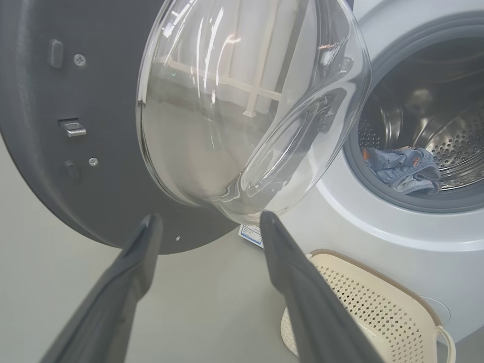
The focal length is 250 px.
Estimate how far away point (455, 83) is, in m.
0.587
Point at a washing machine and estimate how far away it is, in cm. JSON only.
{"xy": [478, 43], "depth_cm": 33.5}
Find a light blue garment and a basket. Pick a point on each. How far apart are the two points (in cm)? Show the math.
Light blue garment: pixel (405, 168), depth ≈ 48.7 cm
Basket: pixel (396, 318), depth ≈ 53.2 cm
Gap across the image ≈ 33.3 cm
Depth gap = 53.2 − 48.7 = 4.5 cm
Straight-line distance = √(gap across the image² + depth gap²) = √(33.3² + 4.5²) = 33.6 cm
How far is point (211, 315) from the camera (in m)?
0.534
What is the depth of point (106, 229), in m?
0.241
